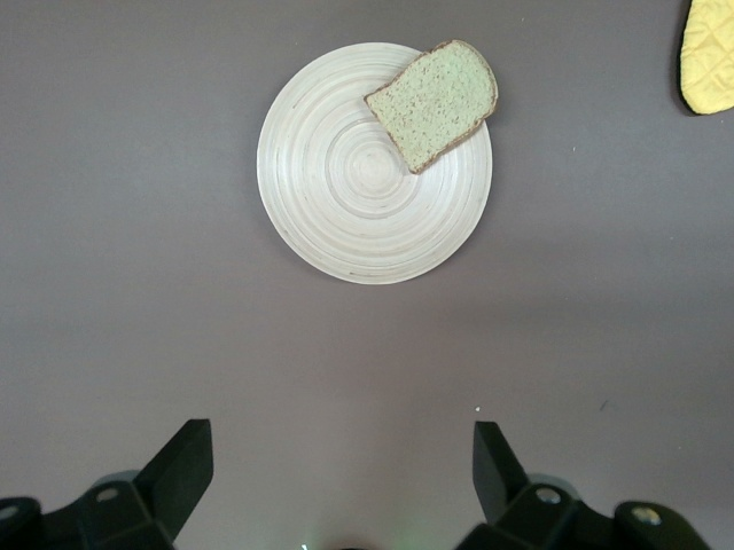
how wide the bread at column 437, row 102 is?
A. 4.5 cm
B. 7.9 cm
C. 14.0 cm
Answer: C
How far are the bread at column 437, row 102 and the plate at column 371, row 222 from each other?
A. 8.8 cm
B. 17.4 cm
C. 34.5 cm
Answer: B
